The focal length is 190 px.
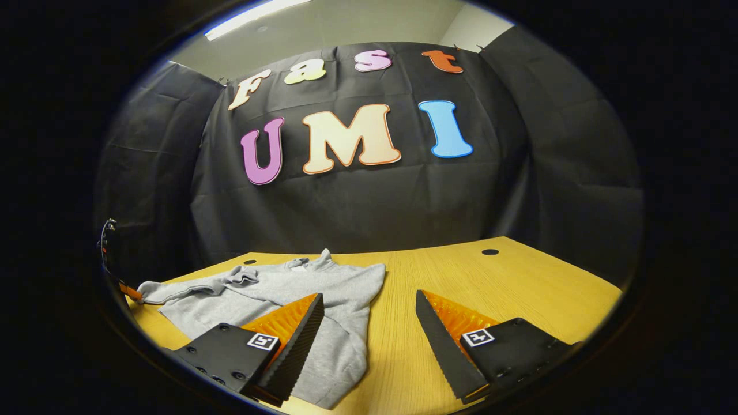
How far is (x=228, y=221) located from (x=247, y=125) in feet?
1.859

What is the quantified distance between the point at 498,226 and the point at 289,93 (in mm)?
1143

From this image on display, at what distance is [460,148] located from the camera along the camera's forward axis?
23.15 inches

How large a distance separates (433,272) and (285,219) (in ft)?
1.951

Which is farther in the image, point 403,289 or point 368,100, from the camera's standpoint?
point 368,100

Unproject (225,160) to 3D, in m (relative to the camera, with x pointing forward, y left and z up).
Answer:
(0.704, 0.751, 0.307)

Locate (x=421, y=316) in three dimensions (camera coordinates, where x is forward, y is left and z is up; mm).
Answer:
(123, -42, -96)

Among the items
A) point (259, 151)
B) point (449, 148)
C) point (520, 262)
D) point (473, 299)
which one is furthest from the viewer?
point (259, 151)

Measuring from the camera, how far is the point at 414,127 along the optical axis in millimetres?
611

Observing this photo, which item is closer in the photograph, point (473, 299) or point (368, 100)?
point (473, 299)

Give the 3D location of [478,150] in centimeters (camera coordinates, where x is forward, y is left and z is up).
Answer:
(57.7, -41.2, 26.9)

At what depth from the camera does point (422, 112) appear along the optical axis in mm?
601

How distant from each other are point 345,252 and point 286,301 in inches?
15.51

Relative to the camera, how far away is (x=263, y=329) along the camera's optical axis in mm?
75

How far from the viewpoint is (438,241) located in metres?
0.630

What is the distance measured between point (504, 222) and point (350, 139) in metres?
0.701

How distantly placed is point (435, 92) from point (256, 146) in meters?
0.833

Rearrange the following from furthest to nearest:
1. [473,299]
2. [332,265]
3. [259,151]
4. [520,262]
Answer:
[259,151] → [332,265] → [520,262] → [473,299]

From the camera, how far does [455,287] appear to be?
0.318 meters

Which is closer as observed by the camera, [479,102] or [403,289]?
[403,289]

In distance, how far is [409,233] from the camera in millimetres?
643

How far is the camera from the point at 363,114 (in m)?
0.634

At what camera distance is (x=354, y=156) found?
25.56 inches
